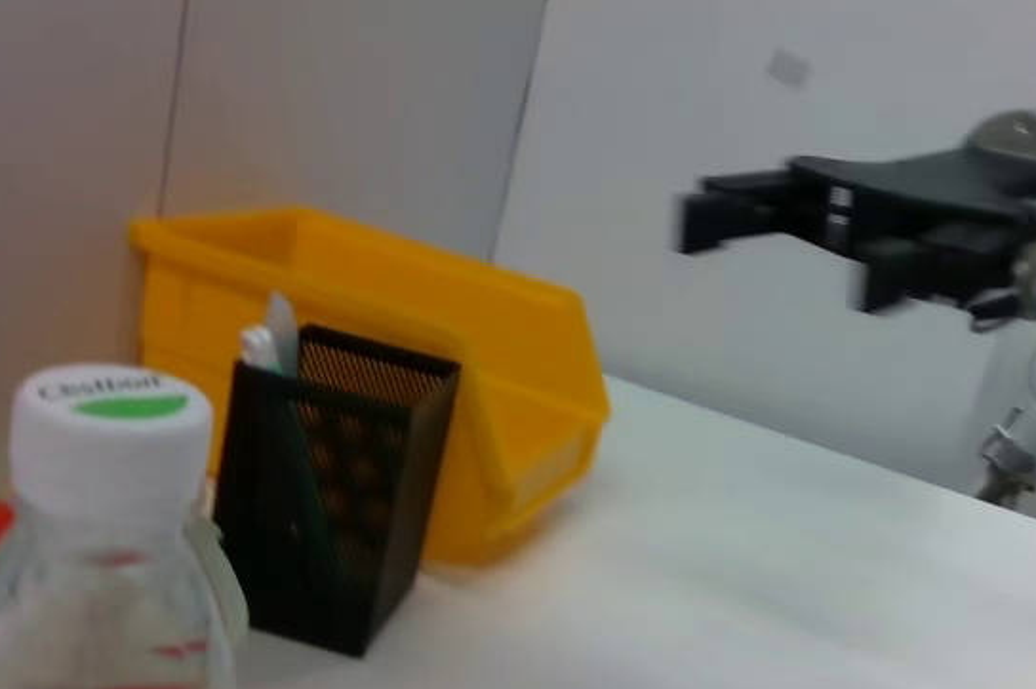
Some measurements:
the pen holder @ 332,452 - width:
0.089 m
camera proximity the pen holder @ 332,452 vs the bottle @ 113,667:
The bottle
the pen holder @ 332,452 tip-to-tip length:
0.129 m
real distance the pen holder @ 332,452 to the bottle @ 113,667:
0.243 m
